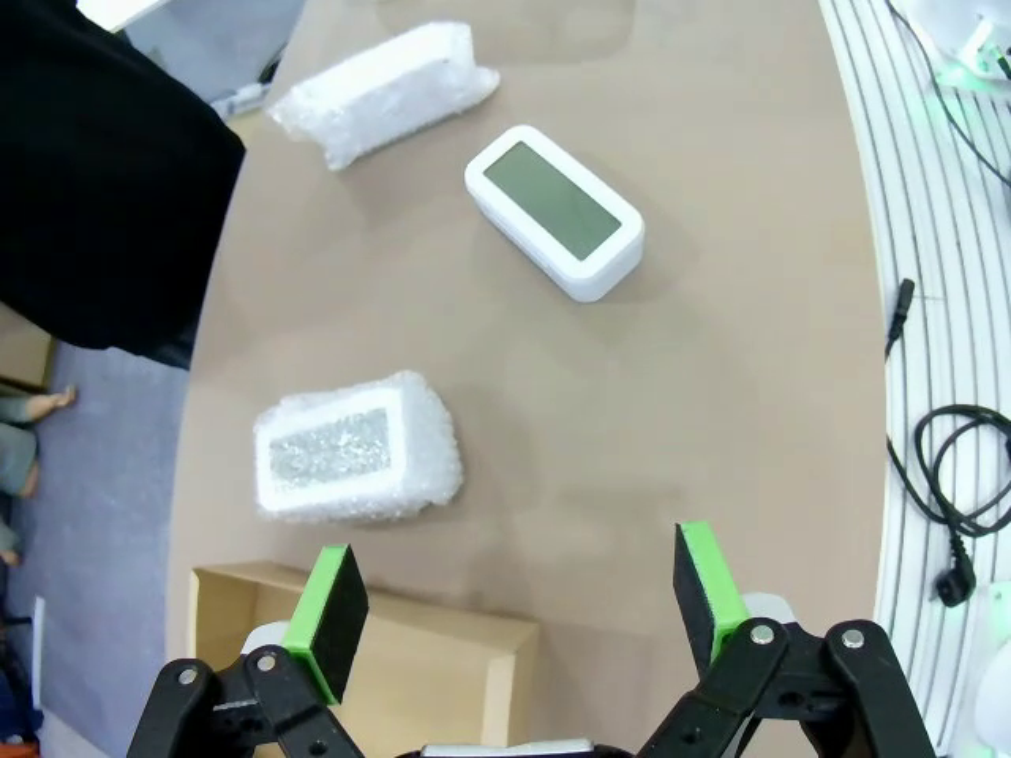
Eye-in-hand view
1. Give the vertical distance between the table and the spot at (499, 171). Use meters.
0.046 meters
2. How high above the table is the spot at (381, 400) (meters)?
0.067 meters
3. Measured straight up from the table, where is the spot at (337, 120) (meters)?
0.065 meters
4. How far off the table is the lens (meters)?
0.400 meters
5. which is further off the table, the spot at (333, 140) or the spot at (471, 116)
the spot at (333, 140)
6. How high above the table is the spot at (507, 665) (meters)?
0.088 meters
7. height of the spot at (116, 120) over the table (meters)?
0.120 meters
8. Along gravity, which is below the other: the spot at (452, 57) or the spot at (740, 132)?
the spot at (740, 132)
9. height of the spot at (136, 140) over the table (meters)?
0.084 meters
